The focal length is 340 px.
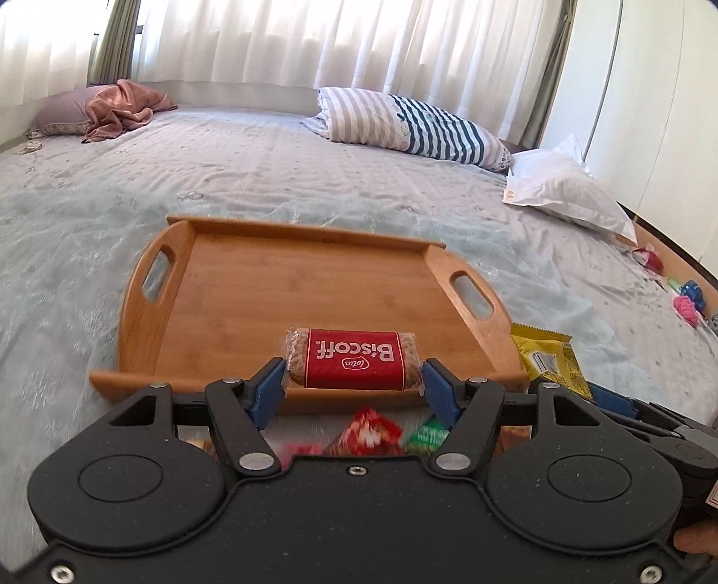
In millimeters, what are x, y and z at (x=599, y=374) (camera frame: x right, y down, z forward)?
(306, 116, 333)

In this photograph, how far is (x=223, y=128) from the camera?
0.980 m

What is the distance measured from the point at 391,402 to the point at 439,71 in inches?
69.99

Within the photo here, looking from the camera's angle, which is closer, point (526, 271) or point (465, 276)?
point (465, 276)

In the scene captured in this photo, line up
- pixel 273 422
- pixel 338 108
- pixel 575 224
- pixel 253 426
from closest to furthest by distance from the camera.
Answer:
pixel 253 426, pixel 273 422, pixel 575 224, pixel 338 108

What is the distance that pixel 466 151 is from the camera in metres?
1.327

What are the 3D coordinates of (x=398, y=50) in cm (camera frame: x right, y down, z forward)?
(20.2, -115.3, 137.1)

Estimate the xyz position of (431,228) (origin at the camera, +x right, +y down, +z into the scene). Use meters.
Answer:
(0.118, -0.087, 0.523)

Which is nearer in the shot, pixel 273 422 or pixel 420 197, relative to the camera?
pixel 273 422

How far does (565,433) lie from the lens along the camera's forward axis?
6.2 centimetres

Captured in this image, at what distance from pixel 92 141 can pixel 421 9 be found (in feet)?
5.127

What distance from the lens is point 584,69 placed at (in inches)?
45.92

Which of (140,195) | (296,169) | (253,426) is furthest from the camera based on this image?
(296,169)

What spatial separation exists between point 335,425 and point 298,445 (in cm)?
3.4

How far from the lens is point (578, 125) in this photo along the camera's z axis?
127.9cm

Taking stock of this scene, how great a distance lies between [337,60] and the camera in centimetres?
138.5

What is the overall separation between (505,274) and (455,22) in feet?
5.346

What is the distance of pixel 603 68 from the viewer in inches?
40.56

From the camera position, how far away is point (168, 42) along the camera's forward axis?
1124 millimetres

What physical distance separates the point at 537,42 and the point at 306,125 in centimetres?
150.0

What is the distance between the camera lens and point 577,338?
392 mm

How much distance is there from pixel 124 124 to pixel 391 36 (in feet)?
4.191

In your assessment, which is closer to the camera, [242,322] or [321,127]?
[242,322]
